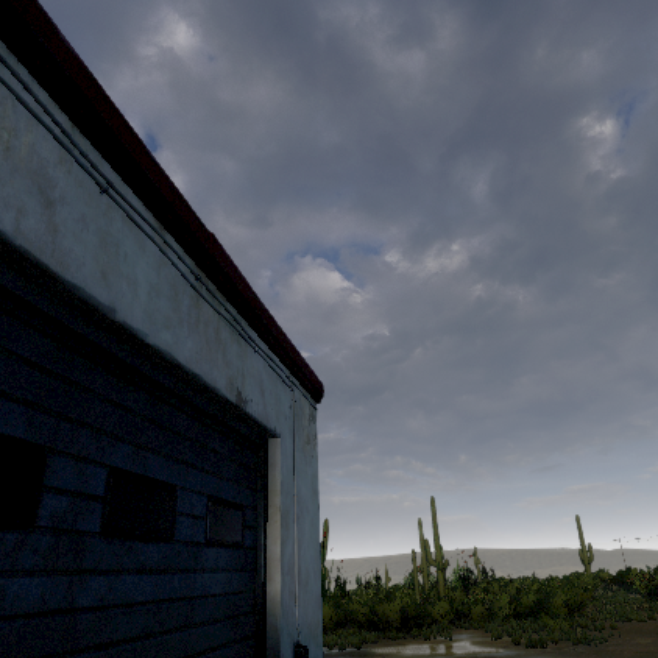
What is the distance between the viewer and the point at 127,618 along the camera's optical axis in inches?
96.4

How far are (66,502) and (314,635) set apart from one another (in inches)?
140

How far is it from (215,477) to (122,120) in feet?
7.70

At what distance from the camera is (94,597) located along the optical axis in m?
2.27

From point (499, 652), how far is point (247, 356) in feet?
49.7

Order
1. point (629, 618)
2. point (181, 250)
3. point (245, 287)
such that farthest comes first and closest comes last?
point (629, 618) > point (245, 287) > point (181, 250)

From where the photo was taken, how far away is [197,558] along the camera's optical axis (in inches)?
126

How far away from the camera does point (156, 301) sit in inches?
116

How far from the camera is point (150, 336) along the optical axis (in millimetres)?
2827

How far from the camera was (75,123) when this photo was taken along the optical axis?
99.3 inches

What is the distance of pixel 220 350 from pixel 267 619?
230 centimetres

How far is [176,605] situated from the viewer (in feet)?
9.45

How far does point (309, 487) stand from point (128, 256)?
3471 mm

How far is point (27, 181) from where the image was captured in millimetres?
2158

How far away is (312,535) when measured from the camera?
5.21 meters

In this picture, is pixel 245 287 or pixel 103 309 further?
pixel 245 287

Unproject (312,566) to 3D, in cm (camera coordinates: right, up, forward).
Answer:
(-18, -251, 504)

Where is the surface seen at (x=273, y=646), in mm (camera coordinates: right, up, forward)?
(-458, -2603, 3856)

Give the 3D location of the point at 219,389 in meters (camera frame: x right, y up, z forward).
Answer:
(-0.78, -0.44, 3.56)

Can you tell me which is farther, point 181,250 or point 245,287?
point 245,287

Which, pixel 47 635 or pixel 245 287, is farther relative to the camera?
pixel 245 287

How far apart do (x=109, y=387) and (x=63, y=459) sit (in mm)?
498

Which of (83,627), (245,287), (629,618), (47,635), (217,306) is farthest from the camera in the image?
(629,618)
